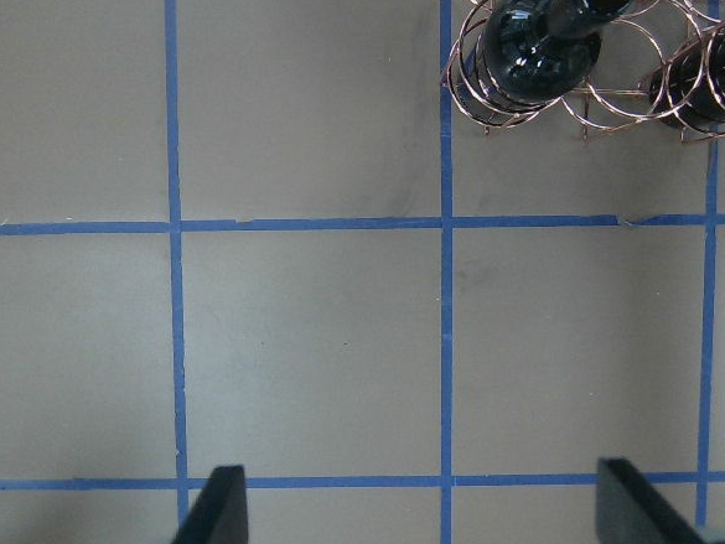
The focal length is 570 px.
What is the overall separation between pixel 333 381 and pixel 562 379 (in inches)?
8.22

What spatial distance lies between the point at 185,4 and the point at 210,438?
39.0 cm

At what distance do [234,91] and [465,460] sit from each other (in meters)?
0.395

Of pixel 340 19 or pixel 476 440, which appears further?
pixel 476 440

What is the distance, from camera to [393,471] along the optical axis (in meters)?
0.535

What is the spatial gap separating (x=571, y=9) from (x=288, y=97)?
0.974 ft

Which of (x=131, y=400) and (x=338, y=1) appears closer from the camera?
(x=338, y=1)

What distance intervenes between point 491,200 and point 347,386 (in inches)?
8.41

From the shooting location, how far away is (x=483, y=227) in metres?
0.511

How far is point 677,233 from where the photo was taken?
1.660ft

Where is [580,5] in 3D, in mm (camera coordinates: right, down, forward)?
(98, -120, 251)

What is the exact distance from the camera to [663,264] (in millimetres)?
509

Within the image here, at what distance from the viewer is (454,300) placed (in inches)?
20.39

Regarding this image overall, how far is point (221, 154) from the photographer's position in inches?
20.16

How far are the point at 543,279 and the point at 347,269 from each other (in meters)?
0.177

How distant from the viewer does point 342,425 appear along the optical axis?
1.746 feet

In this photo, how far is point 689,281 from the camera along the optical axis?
510 millimetres

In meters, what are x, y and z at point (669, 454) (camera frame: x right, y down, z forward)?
(0.285, 0.169, 0.525)

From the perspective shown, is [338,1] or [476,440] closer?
[338,1]

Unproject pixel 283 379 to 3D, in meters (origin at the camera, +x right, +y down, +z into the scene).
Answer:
(-0.073, 0.099, 0.530)

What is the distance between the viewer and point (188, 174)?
515 millimetres
